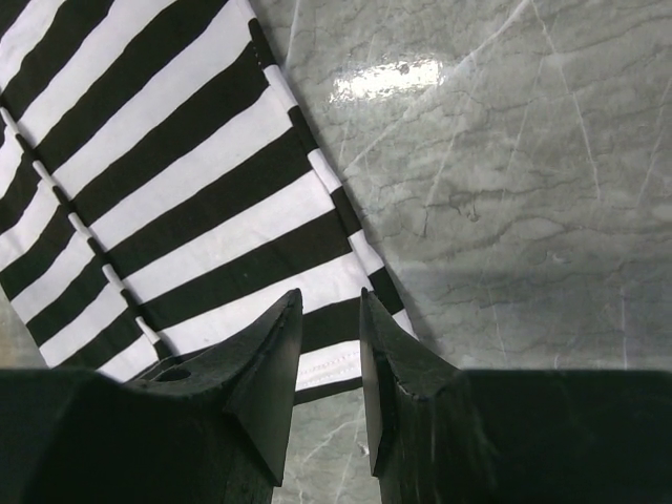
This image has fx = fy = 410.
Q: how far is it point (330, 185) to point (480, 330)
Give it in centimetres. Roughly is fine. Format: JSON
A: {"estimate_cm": 9}
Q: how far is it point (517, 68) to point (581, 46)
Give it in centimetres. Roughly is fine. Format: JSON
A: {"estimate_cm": 2}
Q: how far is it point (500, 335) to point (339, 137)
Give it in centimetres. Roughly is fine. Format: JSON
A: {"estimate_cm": 10}
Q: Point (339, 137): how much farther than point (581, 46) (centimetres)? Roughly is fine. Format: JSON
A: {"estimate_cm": 4}
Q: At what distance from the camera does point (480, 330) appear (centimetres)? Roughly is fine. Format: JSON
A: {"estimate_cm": 17}
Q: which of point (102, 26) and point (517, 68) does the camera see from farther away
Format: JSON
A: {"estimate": "point (102, 26)"}
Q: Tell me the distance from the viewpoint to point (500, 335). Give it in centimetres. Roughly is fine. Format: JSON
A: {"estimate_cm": 16}
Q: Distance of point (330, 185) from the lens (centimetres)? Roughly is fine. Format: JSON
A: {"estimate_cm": 17}
